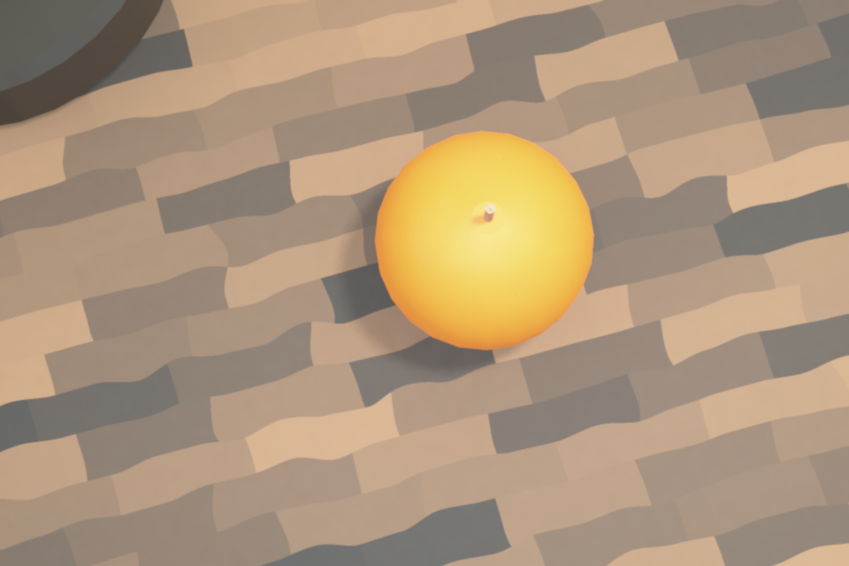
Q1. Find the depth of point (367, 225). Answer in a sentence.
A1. Point (367, 225) has a depth from the camera of 40.8 cm.

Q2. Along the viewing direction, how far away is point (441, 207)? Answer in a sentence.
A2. Measured from the camera, point (441, 207) is 35.2 cm away.

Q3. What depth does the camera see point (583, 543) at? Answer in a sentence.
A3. The camera is separated from point (583, 543) by 39.1 cm.

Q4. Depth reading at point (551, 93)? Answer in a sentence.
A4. Point (551, 93) is at a depth of 41.6 cm.

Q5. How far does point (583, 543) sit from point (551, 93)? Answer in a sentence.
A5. From point (551, 93) to point (583, 543) it is 14.0 cm.

